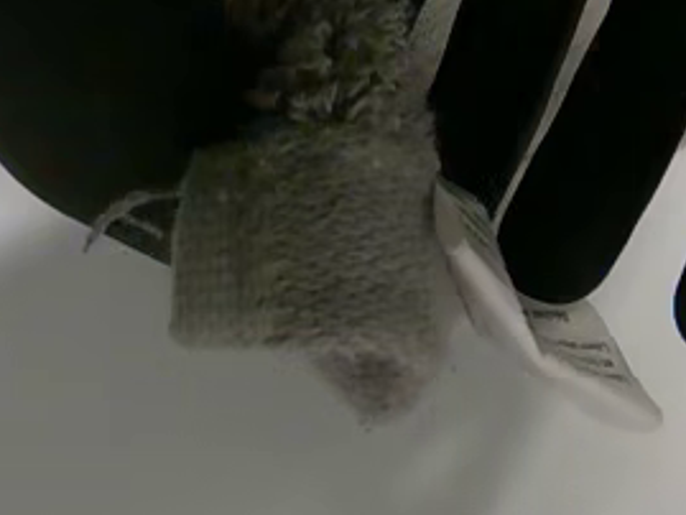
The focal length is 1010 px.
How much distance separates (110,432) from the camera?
195mm

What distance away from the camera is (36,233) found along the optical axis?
20.1cm

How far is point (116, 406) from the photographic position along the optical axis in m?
0.197

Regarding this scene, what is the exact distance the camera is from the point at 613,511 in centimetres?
22.7

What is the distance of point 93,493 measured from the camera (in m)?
0.191

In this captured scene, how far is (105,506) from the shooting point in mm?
191

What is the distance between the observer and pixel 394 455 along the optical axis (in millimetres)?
213

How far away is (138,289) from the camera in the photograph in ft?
0.672
